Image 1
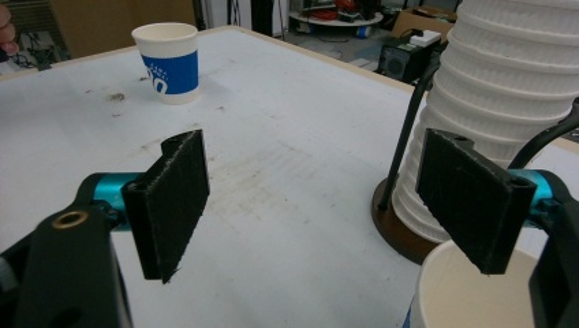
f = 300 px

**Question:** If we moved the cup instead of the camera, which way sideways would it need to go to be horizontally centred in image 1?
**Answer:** right

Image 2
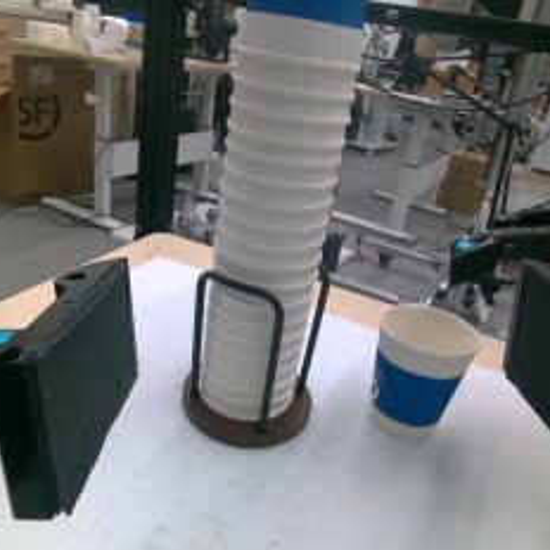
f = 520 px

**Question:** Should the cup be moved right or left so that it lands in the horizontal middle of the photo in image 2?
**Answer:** left

